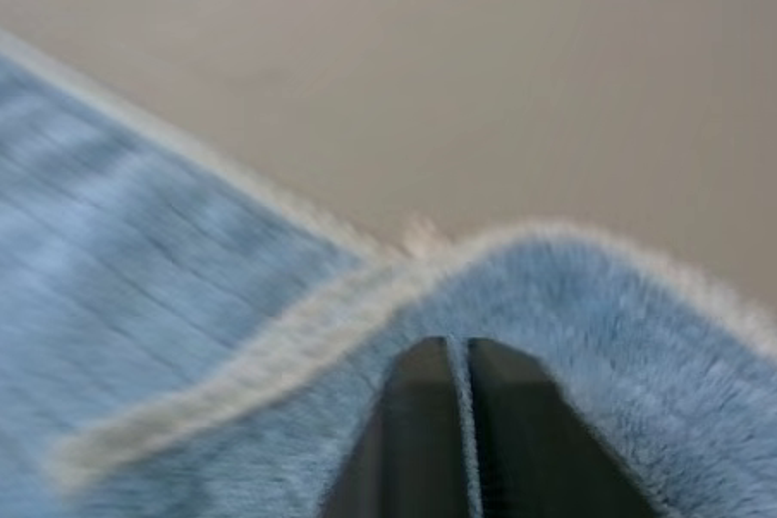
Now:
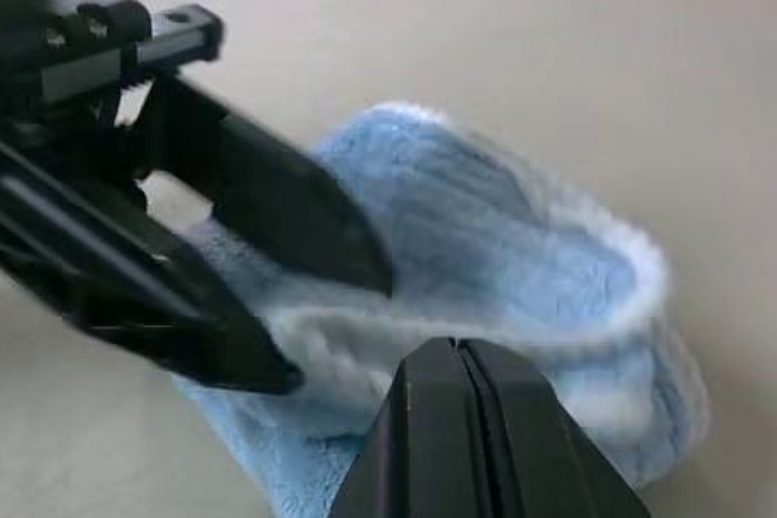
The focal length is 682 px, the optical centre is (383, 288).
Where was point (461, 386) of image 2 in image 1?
on the gripper
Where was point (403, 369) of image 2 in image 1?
on the gripper
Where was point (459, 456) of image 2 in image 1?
on the gripper
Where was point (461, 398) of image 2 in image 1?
on the gripper
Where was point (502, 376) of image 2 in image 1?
on the gripper
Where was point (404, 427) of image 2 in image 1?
on the gripper
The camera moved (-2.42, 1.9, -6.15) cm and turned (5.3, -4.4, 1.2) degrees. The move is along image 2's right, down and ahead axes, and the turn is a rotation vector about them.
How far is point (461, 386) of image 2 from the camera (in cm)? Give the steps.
In image 1: it moves with the camera, so can't triangulate
Estimated depth ~ 7.7 cm
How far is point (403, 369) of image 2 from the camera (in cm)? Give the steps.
In image 1: it moves with the camera, so can't triangulate
Estimated depth ~ 8.2 cm
